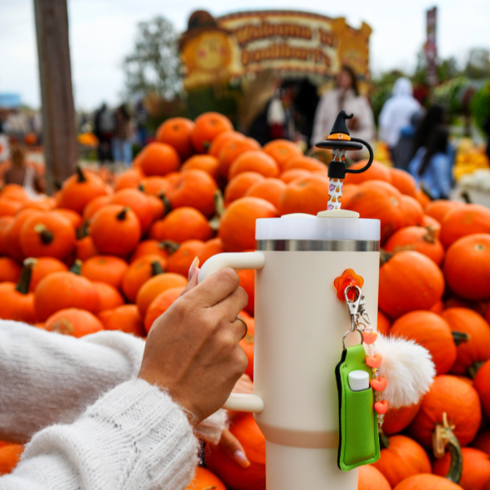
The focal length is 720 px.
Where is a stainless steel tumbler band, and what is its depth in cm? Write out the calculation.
Location: (318, 245)
Edges: (256, 245), (378, 245)
Size in the image = 378 - 256 = 122 px
Physical size ≈ 9.7 cm
Depth = focal length × physical size / size in the image = 720 × 9.7 / 122 = 57.2 cm
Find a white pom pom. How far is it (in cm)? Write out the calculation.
Location: (404, 370)
Edges: (394, 337), (413, 403)
Size in the image = √((413 - 394)² + (403 - 337)²) = 69 px
Physical size ≈ 5.6 cm
Depth = focal length × physical size / size in the image = 720 × 5.6 / 69 = 58.4 cm
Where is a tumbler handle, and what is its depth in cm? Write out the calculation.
Location: (237, 263)
Edges: (230, 253), (245, 410)
Size in the image = √((245 - 230)² + (410 - 253)²) = 158 px
Physical size ≈ 13.1 cm
Depth = focal length × physical size / size in the image = 720 × 13.1 / 158 = 59.7 cm
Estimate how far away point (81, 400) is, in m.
0.831
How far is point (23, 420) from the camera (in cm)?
80.9
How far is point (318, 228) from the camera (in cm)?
56.7
